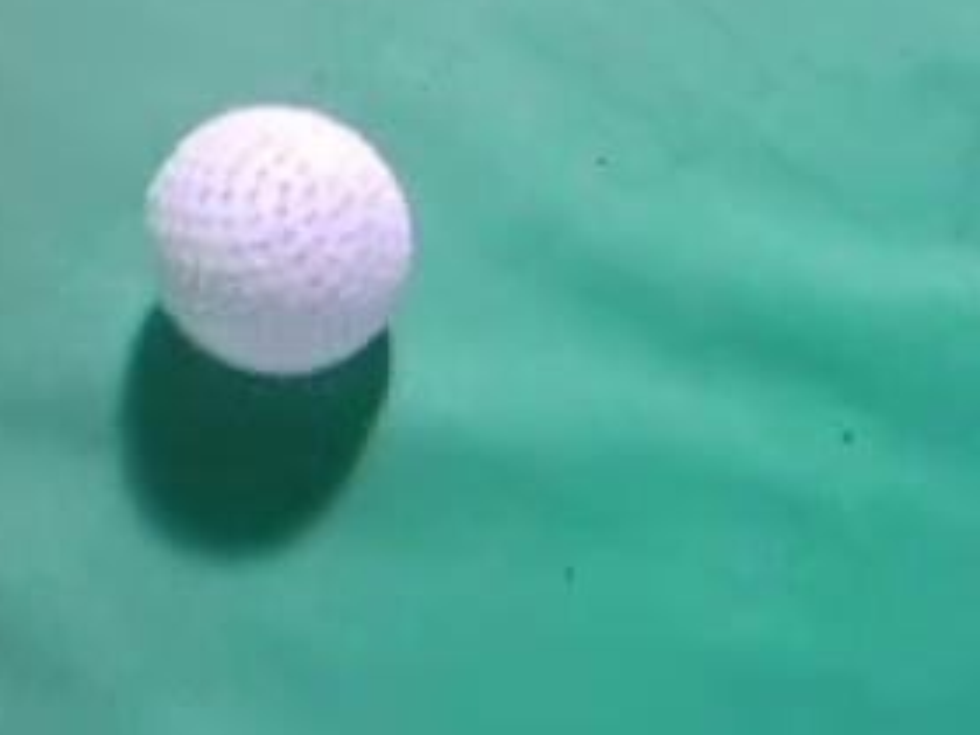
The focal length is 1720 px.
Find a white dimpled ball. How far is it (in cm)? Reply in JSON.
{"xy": [278, 211], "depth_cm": 24.8}
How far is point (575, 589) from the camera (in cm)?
28.1
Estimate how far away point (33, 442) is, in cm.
27.7
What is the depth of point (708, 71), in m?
0.30
